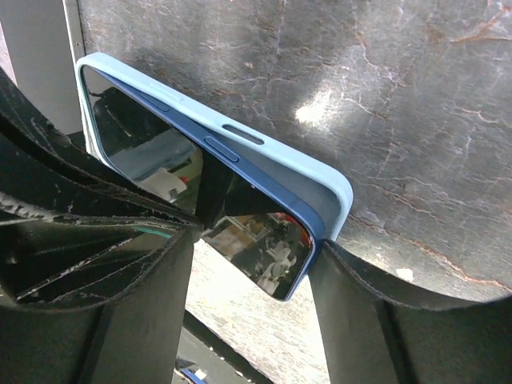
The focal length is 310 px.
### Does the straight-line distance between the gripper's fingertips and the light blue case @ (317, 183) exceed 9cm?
no

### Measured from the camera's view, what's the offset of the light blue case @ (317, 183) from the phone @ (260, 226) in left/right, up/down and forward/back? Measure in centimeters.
right by 2.2cm; up by 1.9cm; back by 2.1cm

